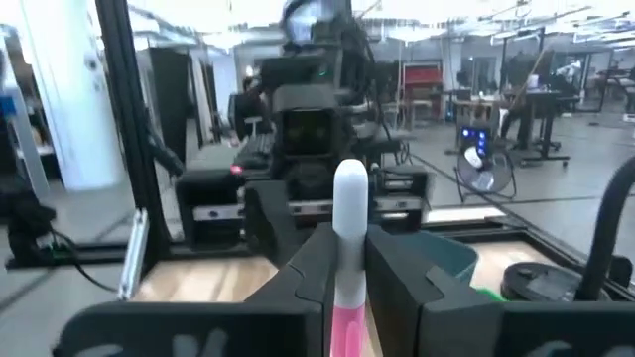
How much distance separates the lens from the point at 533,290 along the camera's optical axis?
1.449 feet

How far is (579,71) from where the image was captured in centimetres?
376.7

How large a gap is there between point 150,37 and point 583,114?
5209 mm

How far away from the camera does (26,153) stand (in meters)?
3.445

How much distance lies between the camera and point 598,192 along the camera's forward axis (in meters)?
3.130

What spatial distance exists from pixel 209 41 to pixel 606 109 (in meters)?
4.732

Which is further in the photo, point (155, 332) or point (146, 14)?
point (146, 14)

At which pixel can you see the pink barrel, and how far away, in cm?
(347,322), 10.3 cm

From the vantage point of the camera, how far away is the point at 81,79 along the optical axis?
3.403 meters

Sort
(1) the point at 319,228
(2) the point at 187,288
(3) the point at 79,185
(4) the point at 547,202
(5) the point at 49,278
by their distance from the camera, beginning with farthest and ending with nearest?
(3) the point at 79,185, (4) the point at 547,202, (5) the point at 49,278, (2) the point at 187,288, (1) the point at 319,228

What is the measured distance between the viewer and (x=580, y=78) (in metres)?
3.777

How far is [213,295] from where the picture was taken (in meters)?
0.505

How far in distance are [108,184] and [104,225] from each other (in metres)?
1.241

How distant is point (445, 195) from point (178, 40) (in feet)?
11.450

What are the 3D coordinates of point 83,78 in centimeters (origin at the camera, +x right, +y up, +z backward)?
(-250.8, 108.7, -341.1)

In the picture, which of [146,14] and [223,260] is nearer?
[223,260]

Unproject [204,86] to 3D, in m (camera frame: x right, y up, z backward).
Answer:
(-1.298, 1.072, -3.677)

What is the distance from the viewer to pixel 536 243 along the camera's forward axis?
602 mm
